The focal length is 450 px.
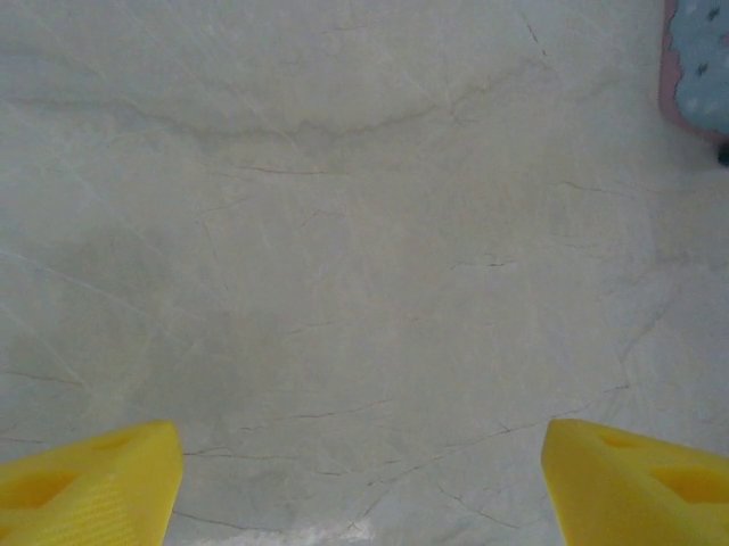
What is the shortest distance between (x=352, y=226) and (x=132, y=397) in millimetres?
95

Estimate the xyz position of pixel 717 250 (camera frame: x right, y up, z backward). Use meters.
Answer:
(0.249, 0.016, -0.306)

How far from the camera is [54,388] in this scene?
0.128 metres

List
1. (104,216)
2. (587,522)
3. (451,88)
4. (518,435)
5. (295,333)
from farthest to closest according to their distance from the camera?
(518,435) → (451,88) → (295,333) → (104,216) → (587,522)

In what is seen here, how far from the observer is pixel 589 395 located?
0.243m

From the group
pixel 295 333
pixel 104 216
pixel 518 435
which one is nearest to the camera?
pixel 104 216

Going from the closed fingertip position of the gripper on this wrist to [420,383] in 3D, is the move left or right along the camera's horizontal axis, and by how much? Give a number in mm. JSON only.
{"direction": "right", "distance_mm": 26}

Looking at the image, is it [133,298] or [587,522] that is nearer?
[587,522]

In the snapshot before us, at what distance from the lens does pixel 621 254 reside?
0.834ft

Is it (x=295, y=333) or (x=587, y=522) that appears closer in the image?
(x=587, y=522)

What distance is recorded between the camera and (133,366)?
13.8 cm

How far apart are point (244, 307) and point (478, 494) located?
142 millimetres

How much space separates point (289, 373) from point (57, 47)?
123mm

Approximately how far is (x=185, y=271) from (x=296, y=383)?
56 millimetres

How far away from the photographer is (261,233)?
15.6 centimetres

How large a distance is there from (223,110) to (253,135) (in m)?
0.012

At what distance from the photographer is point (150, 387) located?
14.0cm

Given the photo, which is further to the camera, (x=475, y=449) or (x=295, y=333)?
(x=475, y=449)

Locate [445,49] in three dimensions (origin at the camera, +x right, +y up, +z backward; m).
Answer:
(0.038, 0.098, -0.192)

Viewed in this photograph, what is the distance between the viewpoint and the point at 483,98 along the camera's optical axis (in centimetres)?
20.3

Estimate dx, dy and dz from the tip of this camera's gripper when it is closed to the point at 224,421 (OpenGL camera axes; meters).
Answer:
(-0.046, -0.015, -0.059)

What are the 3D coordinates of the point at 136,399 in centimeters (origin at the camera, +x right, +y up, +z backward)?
(-6.9, -3.9, -13.8)

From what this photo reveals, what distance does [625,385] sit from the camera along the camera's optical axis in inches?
10.21

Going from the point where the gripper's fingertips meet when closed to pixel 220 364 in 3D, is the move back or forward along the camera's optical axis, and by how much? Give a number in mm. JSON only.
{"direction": "forward", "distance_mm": 57}

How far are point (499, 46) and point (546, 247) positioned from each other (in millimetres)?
99

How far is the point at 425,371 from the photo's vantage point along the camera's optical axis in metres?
0.190

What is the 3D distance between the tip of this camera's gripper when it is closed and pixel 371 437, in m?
0.091
